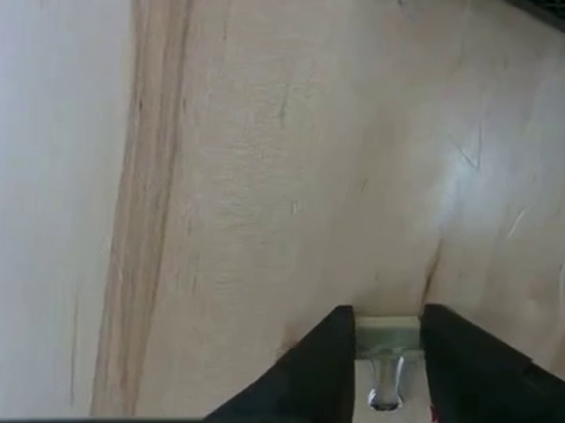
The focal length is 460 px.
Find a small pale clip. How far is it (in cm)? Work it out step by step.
Position in the image: (388, 330)
Opposite edges: (388, 316), (388, 411)
Apparent size = 411 − 316 = 95 px
True size ≈ 2.3 cm
Distance = focal length × true size / apparent size = 460 × 2.3 / 95 = 11.1 cm
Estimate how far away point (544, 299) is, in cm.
10.5
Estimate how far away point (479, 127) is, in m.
0.098
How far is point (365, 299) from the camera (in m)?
0.105
